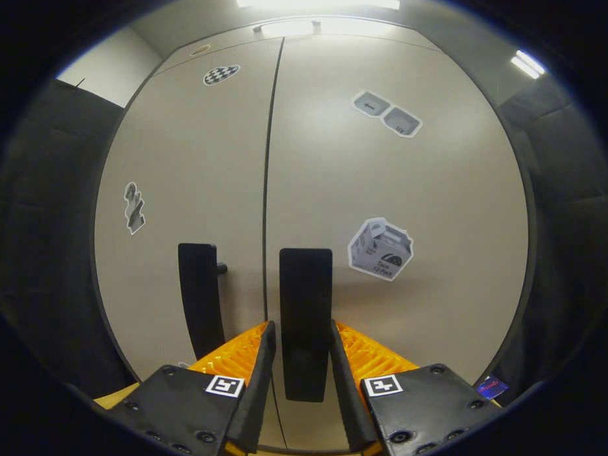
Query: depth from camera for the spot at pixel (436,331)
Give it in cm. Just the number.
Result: 13.3
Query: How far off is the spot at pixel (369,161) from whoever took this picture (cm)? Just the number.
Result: 15.0
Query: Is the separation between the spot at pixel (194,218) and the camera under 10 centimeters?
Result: no
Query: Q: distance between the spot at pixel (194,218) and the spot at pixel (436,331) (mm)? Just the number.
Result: 237
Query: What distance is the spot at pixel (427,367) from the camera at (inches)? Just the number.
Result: 2.3
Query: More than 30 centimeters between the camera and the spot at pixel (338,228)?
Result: no
